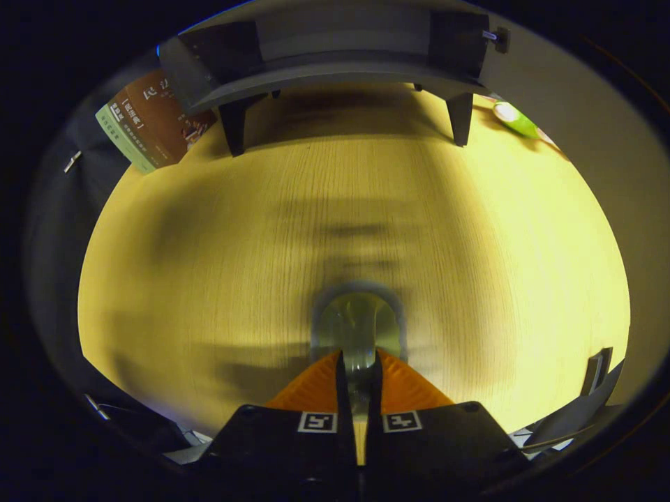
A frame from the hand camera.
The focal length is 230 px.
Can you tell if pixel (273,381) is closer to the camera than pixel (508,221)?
yep
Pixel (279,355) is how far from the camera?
0.183 metres
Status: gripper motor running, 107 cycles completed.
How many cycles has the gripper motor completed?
The gripper motor has completed 107 cycles.
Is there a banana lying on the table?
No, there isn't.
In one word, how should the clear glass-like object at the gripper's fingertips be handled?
Gently
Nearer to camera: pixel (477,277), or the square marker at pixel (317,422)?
the square marker at pixel (317,422)
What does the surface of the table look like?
It has a fine, light wood grain running along it.
